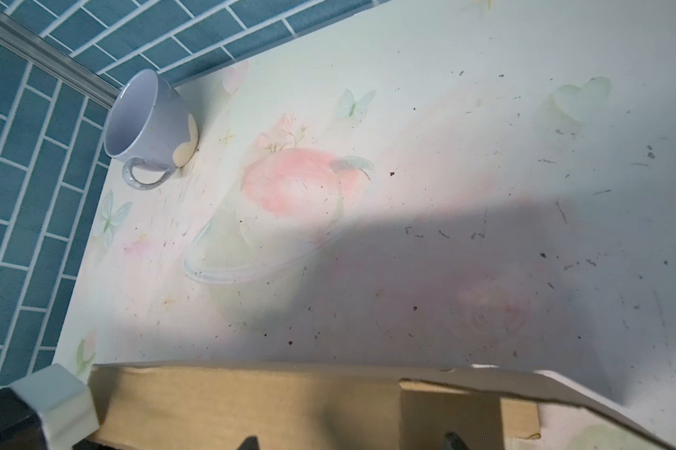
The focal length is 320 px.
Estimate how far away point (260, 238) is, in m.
0.360
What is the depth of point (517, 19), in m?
0.269
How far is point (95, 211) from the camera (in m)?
0.636
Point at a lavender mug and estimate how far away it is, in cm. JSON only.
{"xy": [149, 124], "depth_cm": 38.9}
